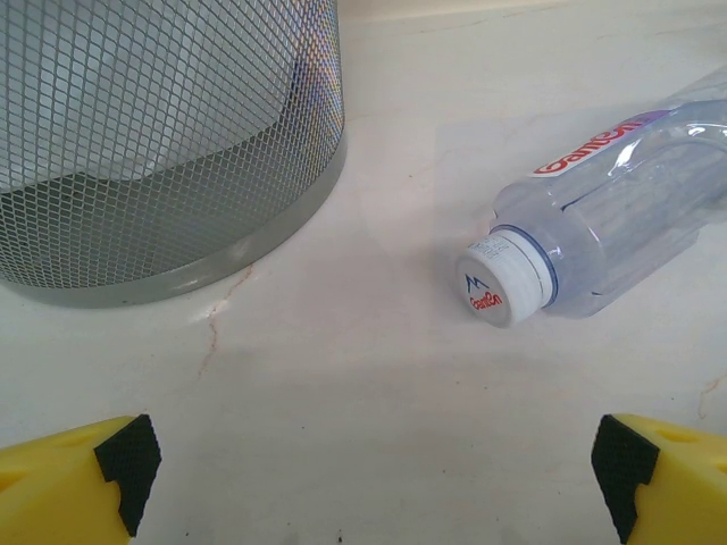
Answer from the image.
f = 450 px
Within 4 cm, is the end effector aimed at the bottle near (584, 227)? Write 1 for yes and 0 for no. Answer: 0
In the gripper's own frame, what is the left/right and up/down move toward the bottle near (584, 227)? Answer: 7.0 cm right and 2.2 cm up
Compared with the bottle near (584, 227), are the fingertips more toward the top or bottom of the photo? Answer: bottom
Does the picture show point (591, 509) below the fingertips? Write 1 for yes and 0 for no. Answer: 1
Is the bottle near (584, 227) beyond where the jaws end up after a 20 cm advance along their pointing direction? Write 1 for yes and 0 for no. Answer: 0
